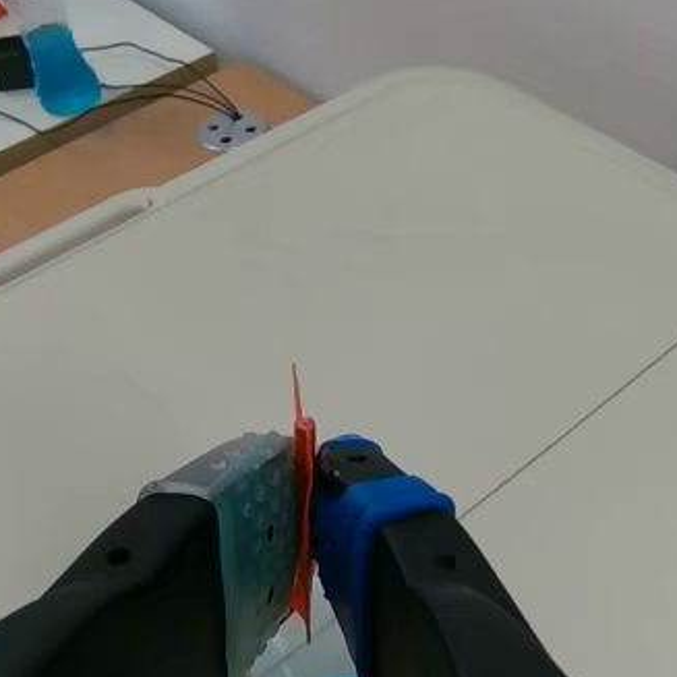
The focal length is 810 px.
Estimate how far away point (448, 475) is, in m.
0.330
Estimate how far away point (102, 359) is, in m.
0.379
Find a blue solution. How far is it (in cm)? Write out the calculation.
Pixel: (67, 85)
Endpoints: (33, 80), (83, 60)
Size in pixels = √((83 − 33)² + (80 − 60)²) = 54 px
True size ≈ 5.9 cm
Depth = focal length × true size ÷ size in pixels = 810 × 5.9 ÷ 54 = 88.5 cm
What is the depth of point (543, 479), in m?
0.325
